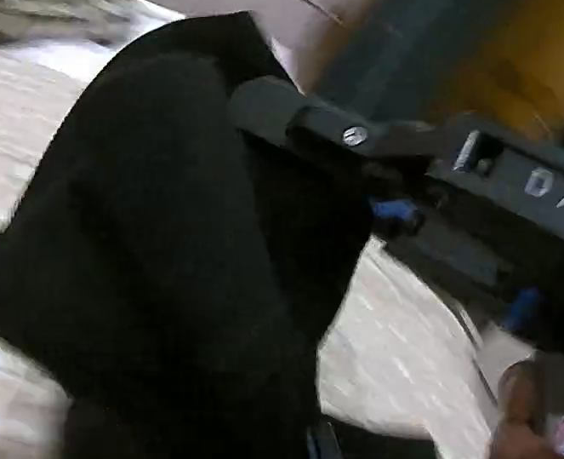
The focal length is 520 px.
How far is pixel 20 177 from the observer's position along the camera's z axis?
369 mm

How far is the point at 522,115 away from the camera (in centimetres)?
261.0

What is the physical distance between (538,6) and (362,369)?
10.044 ft

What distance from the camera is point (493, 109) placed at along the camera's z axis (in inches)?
110.91

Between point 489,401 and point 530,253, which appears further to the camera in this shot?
point 489,401

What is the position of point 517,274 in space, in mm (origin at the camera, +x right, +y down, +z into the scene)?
(51, 8, 104)

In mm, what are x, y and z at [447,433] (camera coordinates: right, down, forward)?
(150, 174, 423)

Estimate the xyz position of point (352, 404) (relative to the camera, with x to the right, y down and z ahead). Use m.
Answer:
(0.055, 0.132, 0.383)

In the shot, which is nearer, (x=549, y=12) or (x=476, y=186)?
(x=476, y=186)

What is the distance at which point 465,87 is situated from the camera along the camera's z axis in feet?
10.102

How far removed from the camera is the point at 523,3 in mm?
2786

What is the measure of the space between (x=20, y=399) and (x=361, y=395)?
26.3 cm

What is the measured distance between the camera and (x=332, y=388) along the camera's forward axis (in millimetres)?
386

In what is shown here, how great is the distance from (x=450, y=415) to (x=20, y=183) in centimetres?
42.3

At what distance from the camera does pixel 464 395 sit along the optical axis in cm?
51.1

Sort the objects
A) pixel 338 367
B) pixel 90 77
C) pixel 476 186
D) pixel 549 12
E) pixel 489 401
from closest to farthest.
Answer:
pixel 476 186 → pixel 338 367 → pixel 489 401 → pixel 90 77 → pixel 549 12

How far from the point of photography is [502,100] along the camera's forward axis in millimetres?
2780

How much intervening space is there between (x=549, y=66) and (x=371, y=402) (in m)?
2.760

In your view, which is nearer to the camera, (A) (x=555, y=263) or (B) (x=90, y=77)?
(A) (x=555, y=263)

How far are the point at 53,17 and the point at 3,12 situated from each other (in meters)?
0.112

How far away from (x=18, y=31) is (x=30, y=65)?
2.67 inches

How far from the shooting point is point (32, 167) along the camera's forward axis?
0.387m

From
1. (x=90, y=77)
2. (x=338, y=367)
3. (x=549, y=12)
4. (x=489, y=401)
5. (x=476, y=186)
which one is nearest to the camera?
(x=476, y=186)
